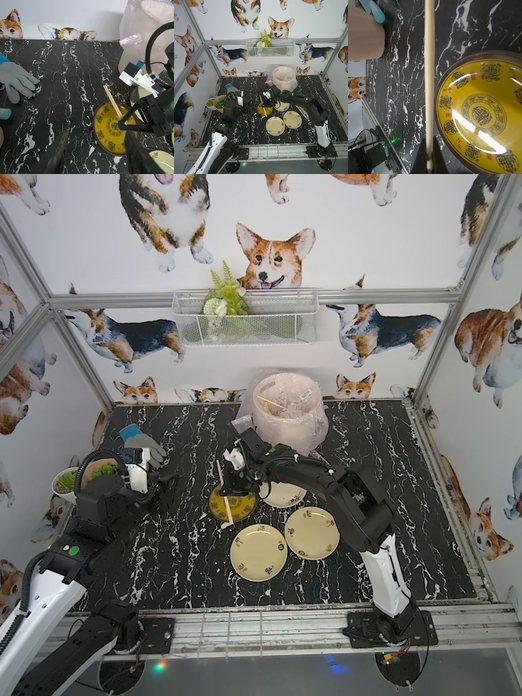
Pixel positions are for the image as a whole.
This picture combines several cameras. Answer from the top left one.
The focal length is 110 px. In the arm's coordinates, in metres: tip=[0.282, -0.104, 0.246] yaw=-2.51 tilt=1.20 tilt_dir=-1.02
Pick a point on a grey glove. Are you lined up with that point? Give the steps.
Grey glove: at (11, 76)
Spot straight below the gripper: (78, 163)
Error right in the picture ≈ -0.236 m
Error up in the picture ≈ 0.202 m
Picture right, in the arm's axes = (cos(yaw), sin(yaw)) = (cos(-2.51), sin(-2.51)) = (-0.807, -0.590)
Picture up, in the arm's axes = (-sin(yaw), cos(yaw)) = (0.590, -0.807)
Move = error right × picture right + error up × picture up = -0.236 × (-0.807, -0.590) + 0.202 × (0.590, -0.807) = (0.310, -0.024) m
New position = tip + move = (0.282, -0.104) + (0.310, -0.024) = (0.592, -0.128) m
Distance to move = √(0.310² + (-0.024)²) = 0.311 m
Lined up (within 0.02 m)? 0.311 ≥ 0.02, so no
